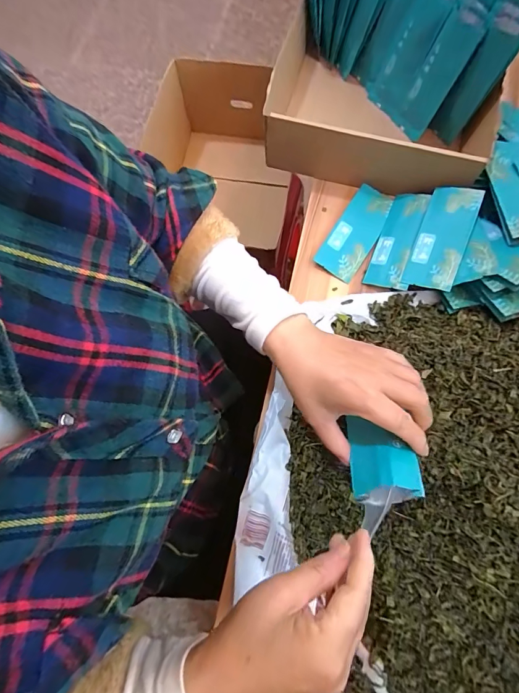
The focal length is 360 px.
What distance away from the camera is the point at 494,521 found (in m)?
0.290

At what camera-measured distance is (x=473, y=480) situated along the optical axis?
29.7 cm

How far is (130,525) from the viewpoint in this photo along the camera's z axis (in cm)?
21.2

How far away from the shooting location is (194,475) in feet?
1.056

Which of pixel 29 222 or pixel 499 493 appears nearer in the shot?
pixel 29 222

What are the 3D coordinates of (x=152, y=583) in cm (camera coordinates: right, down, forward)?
(-11.9, 26.3, 39.7)

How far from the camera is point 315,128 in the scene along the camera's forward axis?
1.397ft

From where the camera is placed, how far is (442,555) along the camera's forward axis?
0.298 metres

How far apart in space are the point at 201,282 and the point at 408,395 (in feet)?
0.664

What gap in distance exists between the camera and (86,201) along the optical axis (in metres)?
0.192

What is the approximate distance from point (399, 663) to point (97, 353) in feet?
1.151

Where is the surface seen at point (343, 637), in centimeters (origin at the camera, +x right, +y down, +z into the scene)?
(4.6, 16.0, 19.7)

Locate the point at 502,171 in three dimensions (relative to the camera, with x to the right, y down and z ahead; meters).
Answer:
(0.290, -0.209, 0.424)

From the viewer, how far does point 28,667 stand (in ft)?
0.524

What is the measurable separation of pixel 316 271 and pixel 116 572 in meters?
0.370

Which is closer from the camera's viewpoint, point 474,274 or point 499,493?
point 499,493

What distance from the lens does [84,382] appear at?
7.87 inches

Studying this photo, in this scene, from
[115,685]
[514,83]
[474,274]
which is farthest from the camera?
[514,83]

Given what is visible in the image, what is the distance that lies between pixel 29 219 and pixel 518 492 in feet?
1.280

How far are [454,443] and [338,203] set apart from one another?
335mm

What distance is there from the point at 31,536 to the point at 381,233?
464 mm

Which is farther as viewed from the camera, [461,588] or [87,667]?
[461,588]

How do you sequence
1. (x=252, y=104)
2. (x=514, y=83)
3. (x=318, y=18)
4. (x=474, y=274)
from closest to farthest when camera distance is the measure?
(x=474, y=274) → (x=318, y=18) → (x=514, y=83) → (x=252, y=104)
